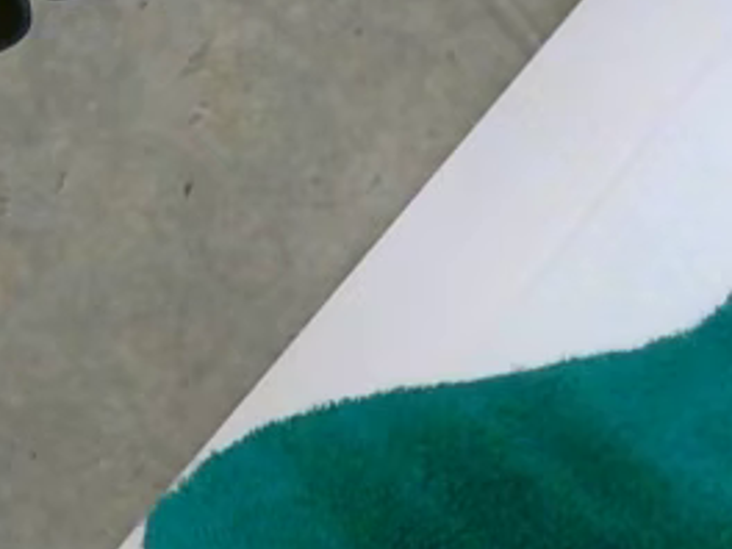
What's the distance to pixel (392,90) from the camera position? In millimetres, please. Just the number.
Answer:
620
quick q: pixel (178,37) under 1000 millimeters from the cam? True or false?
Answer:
True
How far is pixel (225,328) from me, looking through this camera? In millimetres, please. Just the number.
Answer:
598
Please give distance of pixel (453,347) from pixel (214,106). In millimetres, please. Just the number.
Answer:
189
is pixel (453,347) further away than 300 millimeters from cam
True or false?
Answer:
True
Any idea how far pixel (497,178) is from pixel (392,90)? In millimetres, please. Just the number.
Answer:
89
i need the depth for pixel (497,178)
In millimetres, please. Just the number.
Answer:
576
